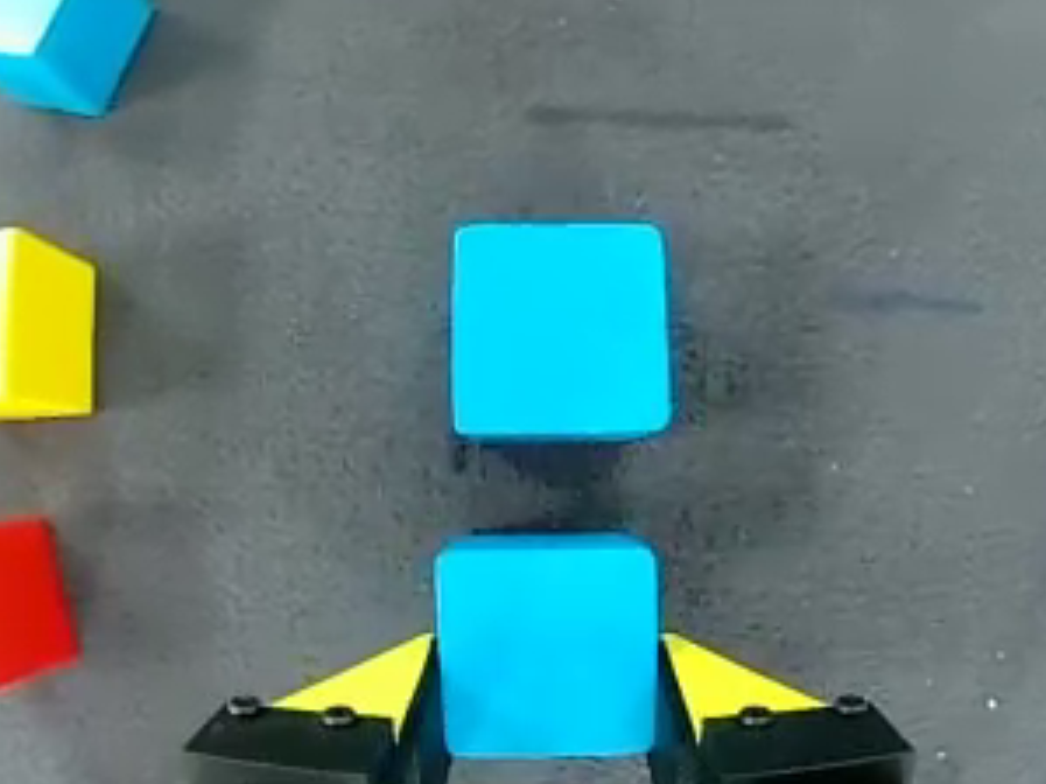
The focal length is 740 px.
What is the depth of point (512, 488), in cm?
12.6
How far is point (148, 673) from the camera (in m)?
0.118
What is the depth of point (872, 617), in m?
0.126
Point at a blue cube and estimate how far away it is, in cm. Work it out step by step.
Location: (547, 645)
Edges: (439, 645), (659, 645)
Size in pixels = 659 - 439 = 220 px
True size ≈ 2.8 cm
Distance from the camera = focal length · true size / size in pixels = 740 · 2.8 / 220 = 9.4 cm
